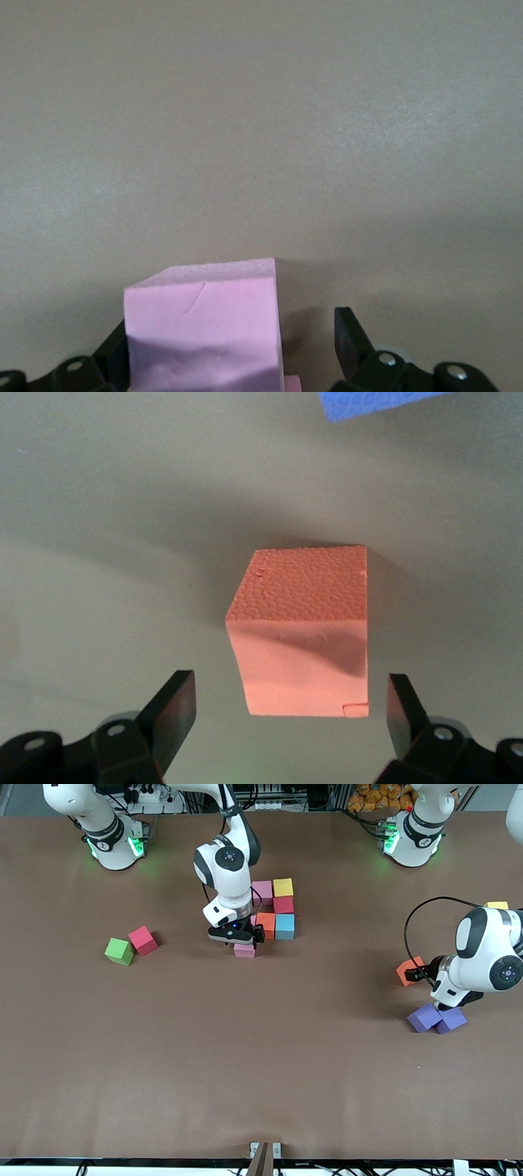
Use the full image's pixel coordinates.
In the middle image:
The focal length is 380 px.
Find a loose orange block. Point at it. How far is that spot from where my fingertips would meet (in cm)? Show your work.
Where the fingertips would meet: pixel (291, 696), depth ≈ 16.4 cm
Loose orange block: pixel (303, 628), depth ≈ 15.7 cm
Forward = object depth - fingertip depth = 15.7 - 16.4 = -0.7 cm
Right of the fingertips ≈ 0.6 cm
Down from the fingertips ≈ -3.1 cm
Total distance = sqrt(forward^2 + right^2 + down^2) = sqrt((-0.7)^2 + 0.6^2 + (-3.1)^2) = 3.2 cm
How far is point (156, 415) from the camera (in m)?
0.174
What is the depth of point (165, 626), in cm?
24.4
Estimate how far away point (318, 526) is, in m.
0.198
